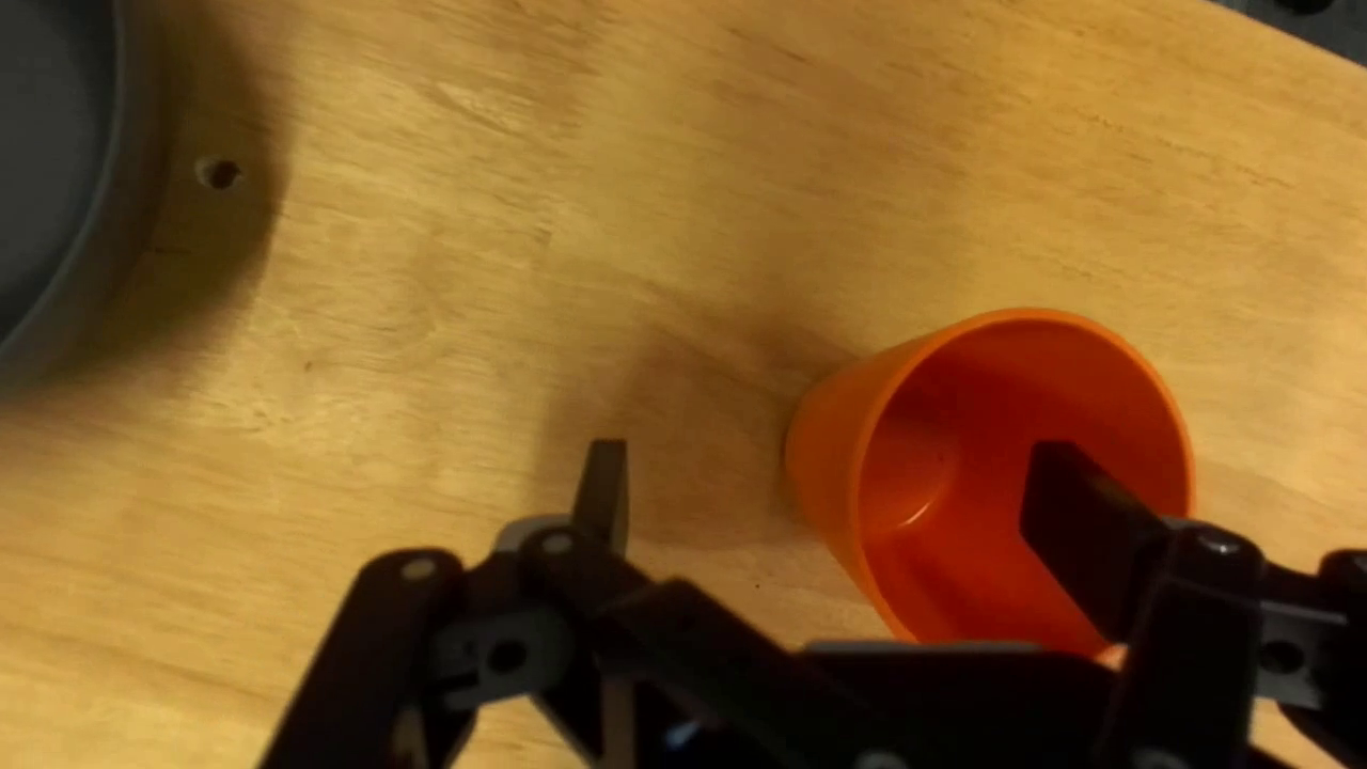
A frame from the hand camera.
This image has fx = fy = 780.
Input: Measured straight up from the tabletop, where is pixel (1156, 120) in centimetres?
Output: Around 0.0 cm.
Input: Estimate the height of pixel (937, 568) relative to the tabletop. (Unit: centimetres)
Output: Around 2.3 cm.
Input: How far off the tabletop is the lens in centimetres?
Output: Around 23.9 cm.
